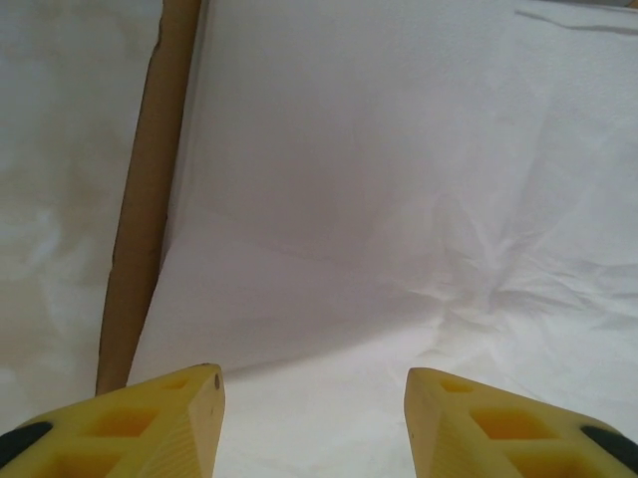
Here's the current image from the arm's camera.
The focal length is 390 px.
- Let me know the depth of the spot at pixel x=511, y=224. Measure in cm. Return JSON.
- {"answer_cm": 11.5}
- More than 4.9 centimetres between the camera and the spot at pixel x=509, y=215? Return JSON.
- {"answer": true}
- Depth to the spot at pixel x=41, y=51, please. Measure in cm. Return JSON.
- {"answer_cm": 14.9}
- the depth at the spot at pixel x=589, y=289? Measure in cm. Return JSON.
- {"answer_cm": 11.7}
